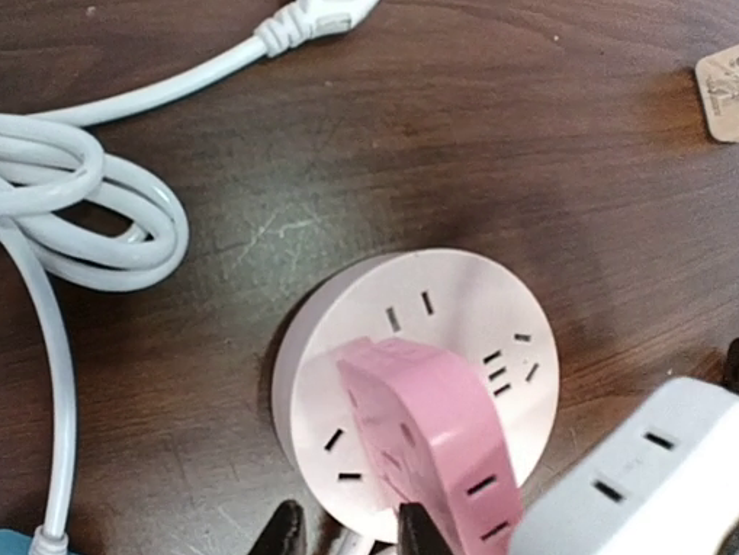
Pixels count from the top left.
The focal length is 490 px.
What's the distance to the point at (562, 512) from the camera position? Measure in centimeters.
6.8 centimeters
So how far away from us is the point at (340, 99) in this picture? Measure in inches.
6.8 inches
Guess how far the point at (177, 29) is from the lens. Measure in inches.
5.9 inches
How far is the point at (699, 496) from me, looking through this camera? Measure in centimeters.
6.3 centimeters
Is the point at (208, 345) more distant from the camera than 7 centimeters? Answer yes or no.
Yes
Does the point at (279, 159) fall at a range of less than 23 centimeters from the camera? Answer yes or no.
Yes
